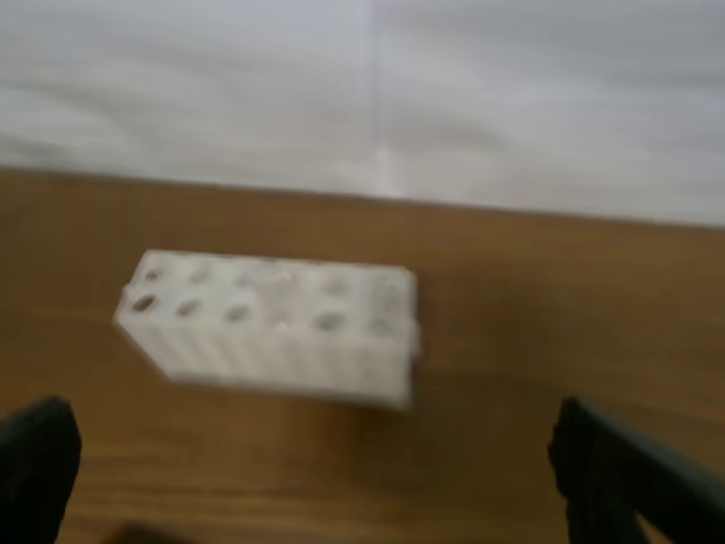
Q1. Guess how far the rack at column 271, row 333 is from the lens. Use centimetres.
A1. 29.2 centimetres

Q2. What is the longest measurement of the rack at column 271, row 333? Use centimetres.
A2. 18.6 centimetres

